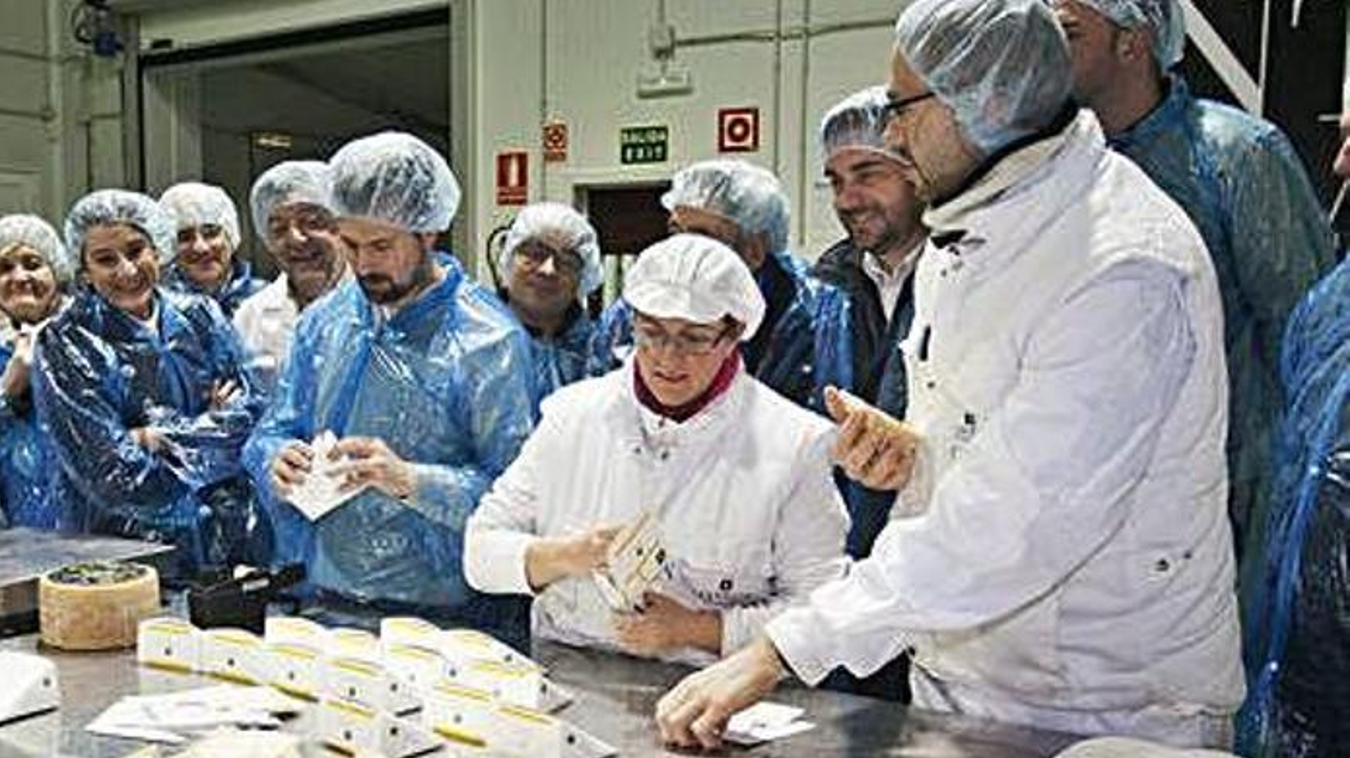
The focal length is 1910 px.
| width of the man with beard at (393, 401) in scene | 0.40 meters |
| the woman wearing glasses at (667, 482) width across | 0.45 meters |
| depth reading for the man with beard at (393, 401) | 3.05 meters |
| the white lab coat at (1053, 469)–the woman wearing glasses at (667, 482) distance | 0.65 meters |
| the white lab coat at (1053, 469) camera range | 2.09 meters |
